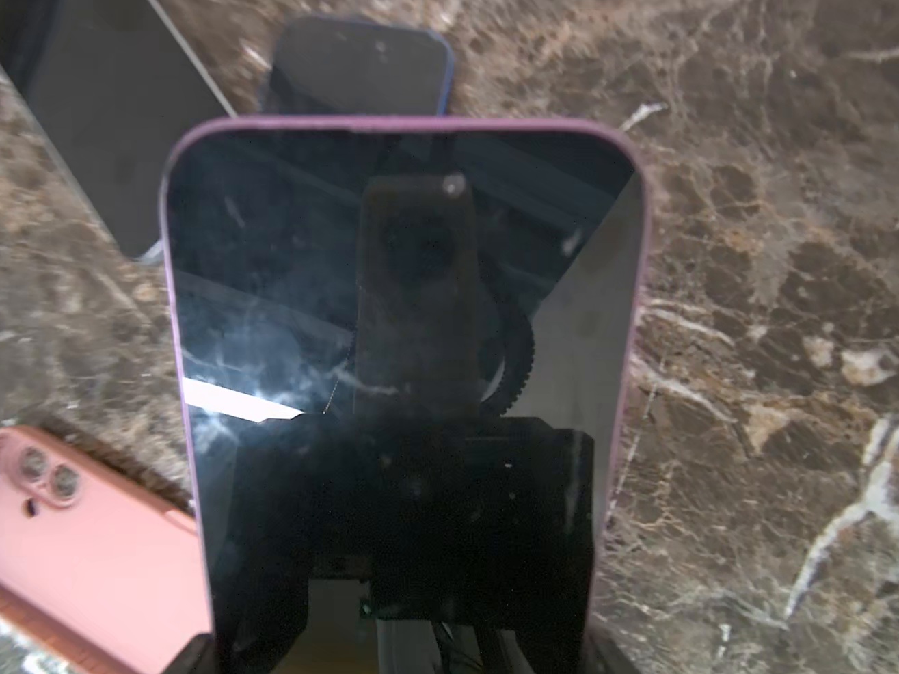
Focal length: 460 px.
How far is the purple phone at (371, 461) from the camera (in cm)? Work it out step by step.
Physical size ≈ 6.8 cm
Endpoints: (191, 461), (613, 461)
Apparent size = 613 − 191 = 422 px
Depth = focal length × physical size ÷ apparent size = 460 × 6.8 ÷ 422 = 7.4 cm
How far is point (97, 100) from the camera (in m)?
0.190
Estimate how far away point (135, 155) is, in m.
0.188
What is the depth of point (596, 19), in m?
0.167
